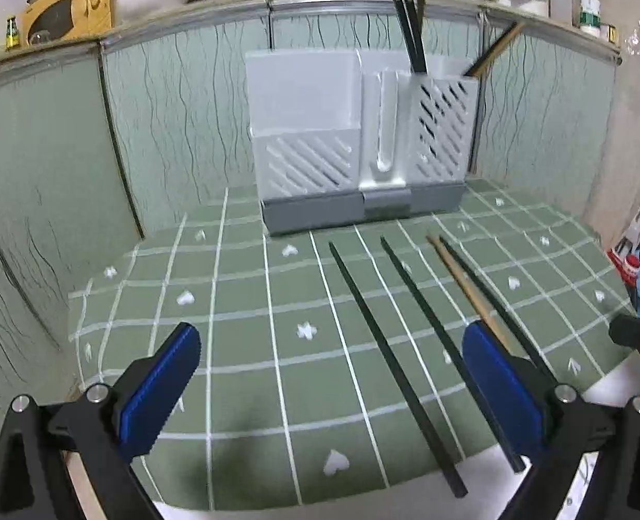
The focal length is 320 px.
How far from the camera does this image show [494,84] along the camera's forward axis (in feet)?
1.757

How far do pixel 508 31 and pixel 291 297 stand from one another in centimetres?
32.7

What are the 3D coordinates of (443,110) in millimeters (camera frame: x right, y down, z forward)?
(127, -151, 284)

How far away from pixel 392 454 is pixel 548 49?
2.639 ft

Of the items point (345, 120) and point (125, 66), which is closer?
point (345, 120)

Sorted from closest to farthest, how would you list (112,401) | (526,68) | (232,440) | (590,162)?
(112,401)
(232,440)
(526,68)
(590,162)

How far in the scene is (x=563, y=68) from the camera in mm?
476

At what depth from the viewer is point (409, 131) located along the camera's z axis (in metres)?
0.294

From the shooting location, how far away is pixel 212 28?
51.6 centimetres

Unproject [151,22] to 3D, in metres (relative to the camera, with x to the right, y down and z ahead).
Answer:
(-0.388, -0.524, 0.494)

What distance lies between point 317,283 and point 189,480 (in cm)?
18.5

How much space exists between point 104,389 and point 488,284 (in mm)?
285

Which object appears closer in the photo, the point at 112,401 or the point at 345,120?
the point at 112,401

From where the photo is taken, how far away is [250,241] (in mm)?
326

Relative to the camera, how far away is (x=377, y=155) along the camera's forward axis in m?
0.307

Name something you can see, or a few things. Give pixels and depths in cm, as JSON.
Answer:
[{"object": "green checked cloth", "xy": [247, 310], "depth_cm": 24.9}]

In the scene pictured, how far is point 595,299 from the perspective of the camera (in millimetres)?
229

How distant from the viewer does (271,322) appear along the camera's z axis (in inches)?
9.41
